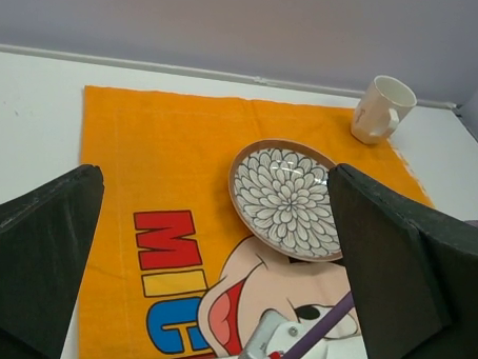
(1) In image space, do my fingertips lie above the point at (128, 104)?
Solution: No
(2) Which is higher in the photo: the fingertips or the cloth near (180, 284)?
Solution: The fingertips
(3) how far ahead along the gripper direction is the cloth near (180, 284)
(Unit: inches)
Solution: ~2.8 inches
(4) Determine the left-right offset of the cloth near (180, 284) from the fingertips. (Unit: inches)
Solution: Left: 2.0 inches
